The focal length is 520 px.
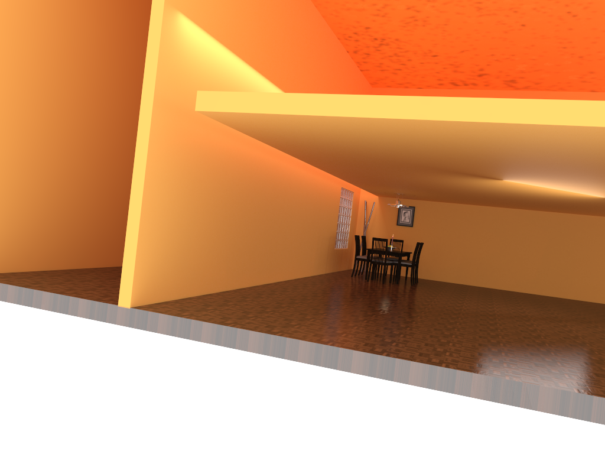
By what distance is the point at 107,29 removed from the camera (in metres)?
6.70

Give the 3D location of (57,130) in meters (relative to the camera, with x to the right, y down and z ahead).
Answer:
(-2.86, -1.12, 6.11)

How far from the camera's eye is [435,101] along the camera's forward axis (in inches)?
146

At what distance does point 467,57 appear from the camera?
9399mm

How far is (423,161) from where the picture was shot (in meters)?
5.76

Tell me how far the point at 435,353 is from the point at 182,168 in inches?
112

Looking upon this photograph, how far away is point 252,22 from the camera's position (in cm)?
608

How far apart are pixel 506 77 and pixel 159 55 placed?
311 inches

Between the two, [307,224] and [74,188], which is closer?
[74,188]

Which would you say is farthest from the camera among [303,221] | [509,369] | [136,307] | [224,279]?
[303,221]

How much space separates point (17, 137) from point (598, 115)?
544 cm

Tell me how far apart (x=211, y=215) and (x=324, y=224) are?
13.9 feet

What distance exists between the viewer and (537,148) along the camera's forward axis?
4294 mm

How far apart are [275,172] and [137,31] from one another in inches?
107

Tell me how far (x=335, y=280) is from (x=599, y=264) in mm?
5527

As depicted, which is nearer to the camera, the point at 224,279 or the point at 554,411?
the point at 554,411

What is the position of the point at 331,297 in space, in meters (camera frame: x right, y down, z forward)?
(0.37, 0.90, 6.70)

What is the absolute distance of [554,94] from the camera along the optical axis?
10.8m

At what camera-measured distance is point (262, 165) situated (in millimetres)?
6749

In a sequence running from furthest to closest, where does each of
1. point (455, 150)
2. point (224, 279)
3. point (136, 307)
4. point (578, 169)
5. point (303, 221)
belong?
point (303, 221), point (224, 279), point (578, 169), point (455, 150), point (136, 307)

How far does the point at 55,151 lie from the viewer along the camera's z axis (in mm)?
6119

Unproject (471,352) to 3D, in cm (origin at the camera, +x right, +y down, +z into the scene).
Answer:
(137, 102, 426)

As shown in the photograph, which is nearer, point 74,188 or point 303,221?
point 74,188
